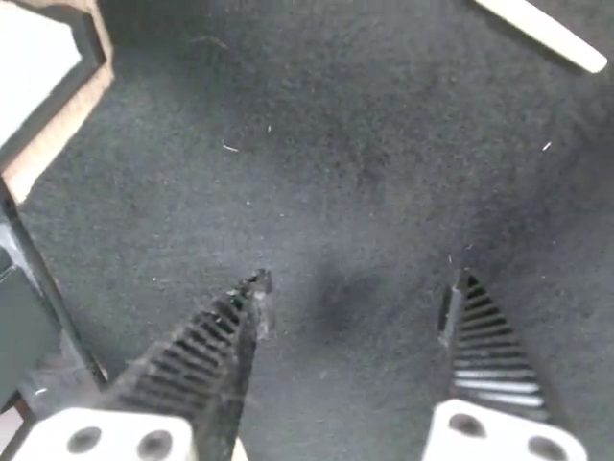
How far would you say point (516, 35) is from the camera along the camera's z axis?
0.410ft

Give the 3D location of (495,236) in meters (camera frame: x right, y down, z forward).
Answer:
(0.068, 0.004, 0.154)

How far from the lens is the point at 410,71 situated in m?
0.130

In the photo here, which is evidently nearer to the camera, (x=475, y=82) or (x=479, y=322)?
(x=479, y=322)

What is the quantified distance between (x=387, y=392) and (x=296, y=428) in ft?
0.152

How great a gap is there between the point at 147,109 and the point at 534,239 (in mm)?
138

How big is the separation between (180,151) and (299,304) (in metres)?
0.073

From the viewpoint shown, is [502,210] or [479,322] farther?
[502,210]

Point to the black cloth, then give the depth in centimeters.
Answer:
(345, 144), 14.1 centimeters

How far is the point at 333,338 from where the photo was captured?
17.7 cm

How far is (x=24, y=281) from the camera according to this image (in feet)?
0.537

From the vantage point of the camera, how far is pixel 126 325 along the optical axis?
177mm

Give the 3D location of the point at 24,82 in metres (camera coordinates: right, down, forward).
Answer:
(-0.082, -0.042, 0.128)

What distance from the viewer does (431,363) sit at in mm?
181

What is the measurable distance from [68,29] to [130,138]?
0.035m

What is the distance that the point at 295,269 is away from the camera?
0.534 ft

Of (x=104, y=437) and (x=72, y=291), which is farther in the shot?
(x=72, y=291)

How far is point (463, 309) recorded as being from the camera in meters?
0.106
